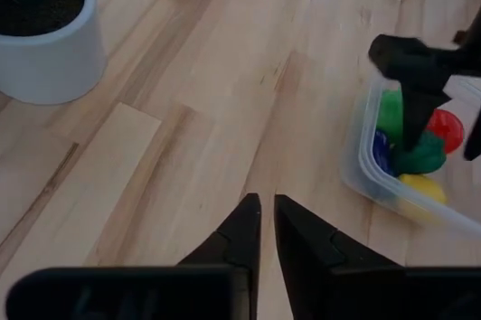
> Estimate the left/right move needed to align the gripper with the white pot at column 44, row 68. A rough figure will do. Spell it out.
Fifteen centimetres left.
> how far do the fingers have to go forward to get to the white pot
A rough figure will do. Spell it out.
Twelve centimetres.
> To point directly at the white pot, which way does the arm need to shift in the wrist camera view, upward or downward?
Up.
